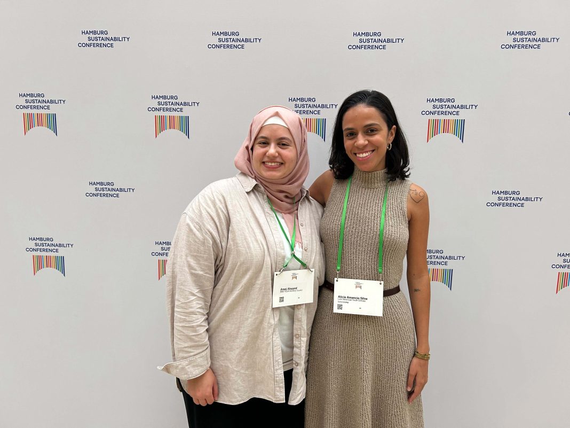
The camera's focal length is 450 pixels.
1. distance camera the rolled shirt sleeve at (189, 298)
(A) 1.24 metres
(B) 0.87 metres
(A) 1.24 metres
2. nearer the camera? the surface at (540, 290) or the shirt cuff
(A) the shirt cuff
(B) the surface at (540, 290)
(A) the shirt cuff
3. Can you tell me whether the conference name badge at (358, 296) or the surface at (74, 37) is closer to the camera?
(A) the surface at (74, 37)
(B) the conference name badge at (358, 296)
(B) the conference name badge at (358, 296)
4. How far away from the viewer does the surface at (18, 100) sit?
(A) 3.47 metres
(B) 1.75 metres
(B) 1.75 metres
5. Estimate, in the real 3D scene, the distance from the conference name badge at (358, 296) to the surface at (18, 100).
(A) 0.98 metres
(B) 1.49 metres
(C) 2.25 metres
(B) 1.49 metres
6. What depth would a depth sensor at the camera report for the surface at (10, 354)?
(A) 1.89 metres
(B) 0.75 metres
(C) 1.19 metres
(A) 1.89 metres
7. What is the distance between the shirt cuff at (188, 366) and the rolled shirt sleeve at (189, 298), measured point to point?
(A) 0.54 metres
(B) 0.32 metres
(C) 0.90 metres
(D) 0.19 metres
(D) 0.19 metres
